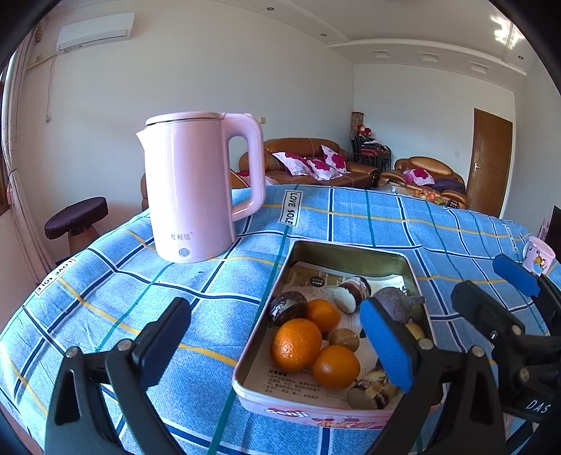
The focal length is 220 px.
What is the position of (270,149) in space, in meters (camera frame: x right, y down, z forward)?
(-0.051, -1.093, 2.459)

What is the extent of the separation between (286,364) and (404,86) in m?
4.824

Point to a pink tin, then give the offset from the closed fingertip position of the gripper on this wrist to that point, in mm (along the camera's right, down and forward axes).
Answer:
[317, 415], offset (27, 75, -32)

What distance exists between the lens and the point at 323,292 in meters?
0.250

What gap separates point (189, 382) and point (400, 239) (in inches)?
15.19

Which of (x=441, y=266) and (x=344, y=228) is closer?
(x=441, y=266)

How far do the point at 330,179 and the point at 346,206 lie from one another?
2186mm

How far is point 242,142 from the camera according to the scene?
7.964ft

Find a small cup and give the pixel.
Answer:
(538,253)

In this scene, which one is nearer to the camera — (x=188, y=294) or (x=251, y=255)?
(x=188, y=294)

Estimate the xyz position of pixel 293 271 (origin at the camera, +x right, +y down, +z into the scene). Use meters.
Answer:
(0.025, 0.042, 0.278)

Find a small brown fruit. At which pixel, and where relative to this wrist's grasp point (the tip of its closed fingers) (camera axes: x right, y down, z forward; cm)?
(344, 338), offset (6.1, 5.1, 3.3)

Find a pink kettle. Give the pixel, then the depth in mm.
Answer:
(200, 186), 276 mm

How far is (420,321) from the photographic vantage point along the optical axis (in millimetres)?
155

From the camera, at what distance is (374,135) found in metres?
3.704

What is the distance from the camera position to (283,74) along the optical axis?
2.391m

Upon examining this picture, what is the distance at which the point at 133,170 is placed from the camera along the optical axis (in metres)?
1.666

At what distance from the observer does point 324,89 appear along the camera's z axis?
3017 mm

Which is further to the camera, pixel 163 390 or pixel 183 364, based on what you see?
pixel 183 364

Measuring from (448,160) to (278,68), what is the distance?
3.342 m

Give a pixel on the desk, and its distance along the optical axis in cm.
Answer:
(175, 280), 26.0 cm

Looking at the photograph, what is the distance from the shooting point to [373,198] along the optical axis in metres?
0.419
